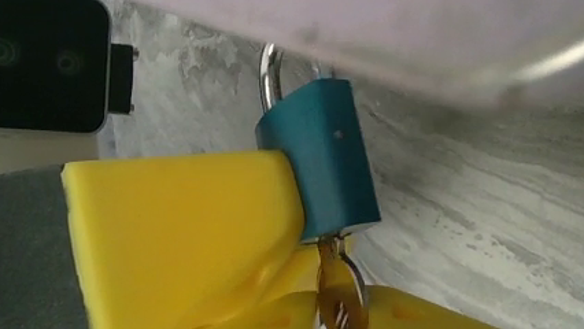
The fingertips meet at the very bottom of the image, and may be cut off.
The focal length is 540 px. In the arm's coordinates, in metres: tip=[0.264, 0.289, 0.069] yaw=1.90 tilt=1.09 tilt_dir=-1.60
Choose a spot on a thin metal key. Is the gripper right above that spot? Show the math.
Thin metal key: pixel (342, 305)
Going straight down, the gripper lands at: (545, 253)
Offset right in the image ≈ 0.006 m, after correcting for the viewing angle (in raw pixels, the point is left of the landing spot)
Offset up in the image ≈ 0.006 m, after correcting for the viewing angle (in raw pixels, the point is below the landing spot)
Image right, in the arm's axes = (cos(yaw), sin(yaw)) = (cos(1.90), sin(1.90)) = (-0.323, 0.946)
Image up, in the arm's axes = (-sin(yaw), cos(yaw)) = (-0.946, -0.323)
Move = offset right × image right + offset up × image up = 0.006 × (-0.323, 0.946) + 0.006 × (-0.946, -0.323) = (-0.008, 0.004) m
Target = tip + move = (0.264, 0.289) + (-0.008, 0.004) = (0.256, 0.293) m
Length of the move = √((-0.008)² + 0.004²) = 0.009 m
Lined up (within 0.02 m)? 0.009 < 0.02, so yes
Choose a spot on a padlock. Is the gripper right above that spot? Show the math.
Padlock: pixel (311, 122)
Going straight down, the gripper lands at: (545, 253)
Offset right in the image ≈ -0.002 m
Offset up in the image ≈ 0.034 m
Image right, in the arm's axes = (cos(yaw), sin(yaw)) = (cos(1.90), sin(1.90)) = (-0.323, 0.946)
Image up, in the arm's axes = (-sin(yaw), cos(yaw)) = (-0.946, -0.323)
Move = offset right × image right + offset up × image up = -0.002 × (-0.323, 0.946) + 0.034 × (-0.946, -0.323) = (-0.032, -0.013) m
Target = tip + move = (0.264, 0.289) + (-0.032, -0.013) = (0.232, 0.276) m
Length of the move = √((-0.032)² + (-0.013)²) = 0.035 m
Lined up (within 0.02 m)? 0.035 ≥ 0.02, so no
